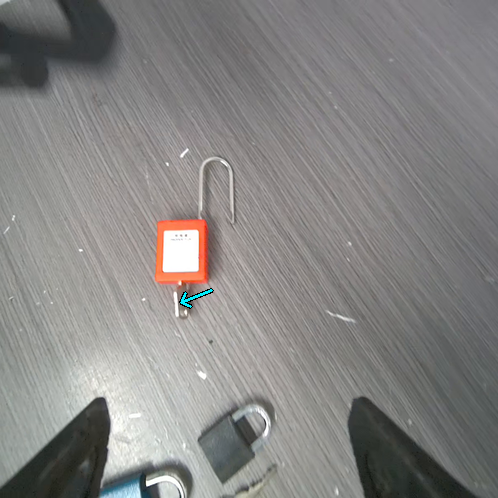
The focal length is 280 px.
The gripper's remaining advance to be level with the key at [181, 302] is 4.9 in.
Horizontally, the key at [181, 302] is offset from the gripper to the left.
